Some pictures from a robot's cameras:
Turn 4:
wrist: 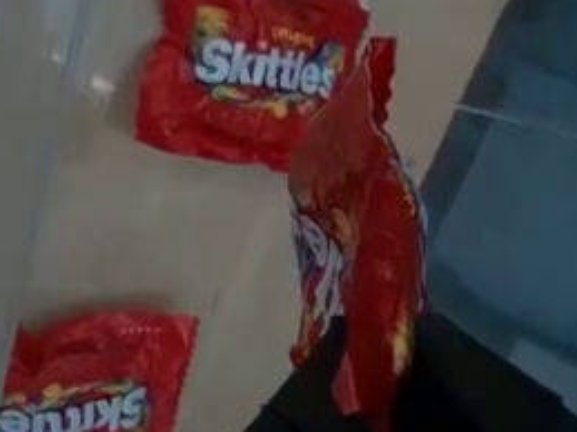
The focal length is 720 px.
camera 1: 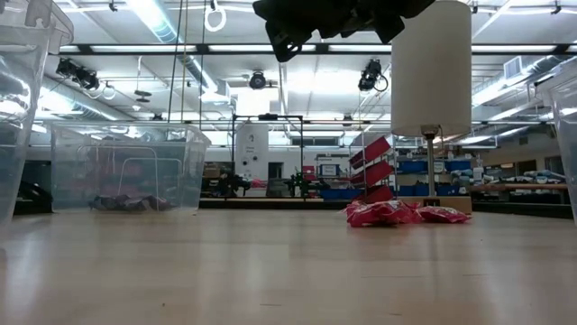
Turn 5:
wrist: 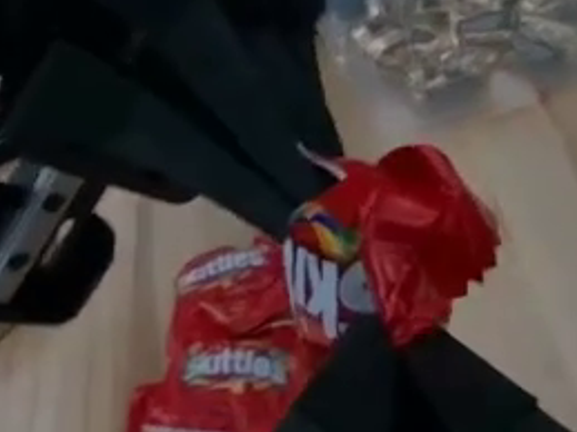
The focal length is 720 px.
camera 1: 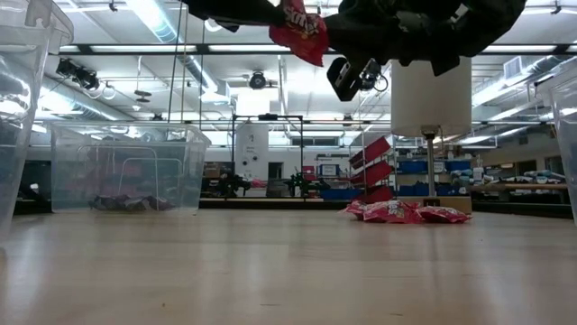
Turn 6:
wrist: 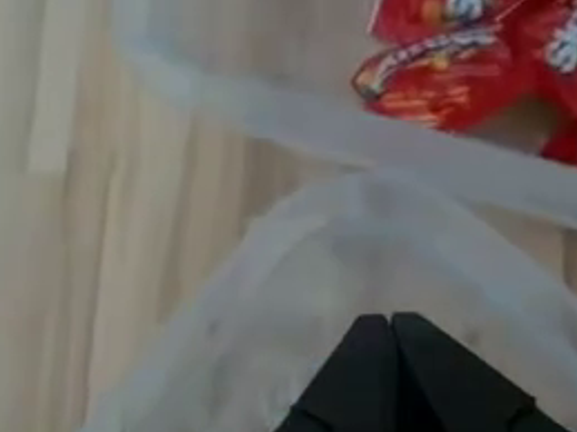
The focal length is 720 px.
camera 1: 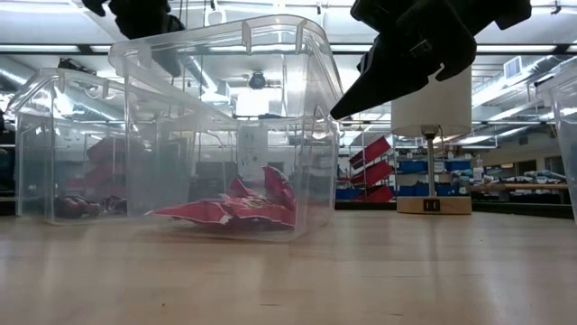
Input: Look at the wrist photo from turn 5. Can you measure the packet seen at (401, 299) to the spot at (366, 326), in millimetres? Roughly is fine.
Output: 7mm
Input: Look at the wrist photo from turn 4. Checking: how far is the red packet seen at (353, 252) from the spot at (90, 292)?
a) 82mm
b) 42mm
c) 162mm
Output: c
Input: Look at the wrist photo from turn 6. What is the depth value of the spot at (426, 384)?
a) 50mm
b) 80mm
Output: b
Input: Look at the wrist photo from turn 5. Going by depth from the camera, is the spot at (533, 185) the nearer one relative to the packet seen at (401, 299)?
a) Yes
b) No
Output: b
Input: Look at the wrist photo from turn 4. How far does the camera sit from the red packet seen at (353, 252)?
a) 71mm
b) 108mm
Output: b
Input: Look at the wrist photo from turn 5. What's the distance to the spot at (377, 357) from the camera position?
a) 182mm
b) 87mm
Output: b
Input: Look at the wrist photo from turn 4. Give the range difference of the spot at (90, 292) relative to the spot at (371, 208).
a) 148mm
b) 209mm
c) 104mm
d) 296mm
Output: a
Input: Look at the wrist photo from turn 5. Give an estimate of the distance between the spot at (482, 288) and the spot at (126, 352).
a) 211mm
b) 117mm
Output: a
